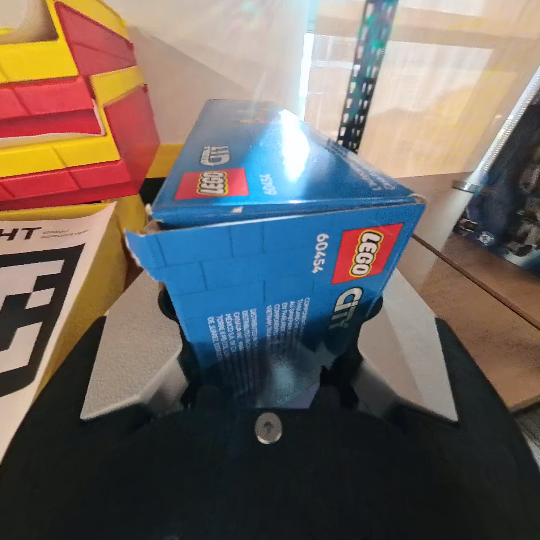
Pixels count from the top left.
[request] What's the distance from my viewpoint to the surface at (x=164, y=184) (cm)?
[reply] I'd estimate 6.2 centimeters.
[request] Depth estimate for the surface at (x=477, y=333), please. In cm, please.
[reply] Roughly 29.5 centimeters from the viewpoint.
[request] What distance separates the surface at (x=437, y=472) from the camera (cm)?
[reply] Close to 4.3 centimeters.
